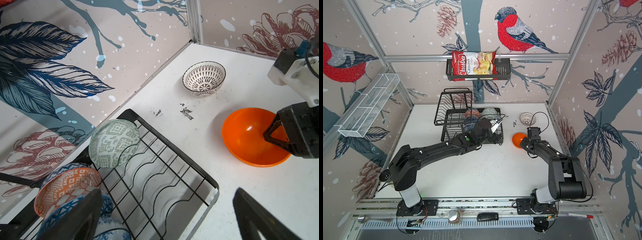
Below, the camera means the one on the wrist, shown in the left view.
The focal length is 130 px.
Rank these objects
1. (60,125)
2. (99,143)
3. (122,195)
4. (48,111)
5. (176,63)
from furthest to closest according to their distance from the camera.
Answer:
(176,63)
(60,125)
(48,111)
(99,143)
(122,195)

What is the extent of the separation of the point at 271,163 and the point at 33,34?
565 mm

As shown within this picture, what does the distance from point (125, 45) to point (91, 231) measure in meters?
0.492

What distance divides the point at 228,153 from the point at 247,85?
0.201m

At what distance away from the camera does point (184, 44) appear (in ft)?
2.009

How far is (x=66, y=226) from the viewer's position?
0.067 metres

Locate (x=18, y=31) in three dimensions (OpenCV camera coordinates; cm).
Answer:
(-31.6, -18.4, 31.5)

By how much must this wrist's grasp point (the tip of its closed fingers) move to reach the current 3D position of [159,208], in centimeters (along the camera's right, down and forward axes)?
(-0.4, 12.0, 18.5)

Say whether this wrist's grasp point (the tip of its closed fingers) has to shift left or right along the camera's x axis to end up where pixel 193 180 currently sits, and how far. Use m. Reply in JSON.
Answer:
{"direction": "right", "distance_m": 0.068}

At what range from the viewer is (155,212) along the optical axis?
27.8 cm

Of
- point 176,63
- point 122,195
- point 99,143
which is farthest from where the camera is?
point 176,63

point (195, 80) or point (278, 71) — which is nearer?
point (278, 71)

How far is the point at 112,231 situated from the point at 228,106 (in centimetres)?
34.8

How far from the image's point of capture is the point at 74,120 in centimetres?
46.9

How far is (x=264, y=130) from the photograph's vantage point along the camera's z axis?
0.271 m

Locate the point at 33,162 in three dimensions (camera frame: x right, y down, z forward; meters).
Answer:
(-0.392, 0.124, 0.447)

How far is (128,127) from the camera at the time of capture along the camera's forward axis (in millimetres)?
360

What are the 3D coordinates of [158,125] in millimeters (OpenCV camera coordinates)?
(-2, 14, 399)

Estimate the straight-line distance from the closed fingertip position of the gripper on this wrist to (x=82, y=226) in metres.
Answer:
0.050

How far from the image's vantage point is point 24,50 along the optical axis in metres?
0.333

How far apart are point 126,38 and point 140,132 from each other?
1.001 feet

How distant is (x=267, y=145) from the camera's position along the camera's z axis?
0.262 meters

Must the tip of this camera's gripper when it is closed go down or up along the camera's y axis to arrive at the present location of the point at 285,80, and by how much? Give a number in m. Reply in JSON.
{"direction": "up", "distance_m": 0.106}

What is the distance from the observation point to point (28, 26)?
12.60 inches

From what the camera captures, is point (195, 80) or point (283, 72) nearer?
point (283, 72)

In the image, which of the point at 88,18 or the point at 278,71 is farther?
the point at 88,18

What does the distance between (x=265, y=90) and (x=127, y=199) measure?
0.423 m
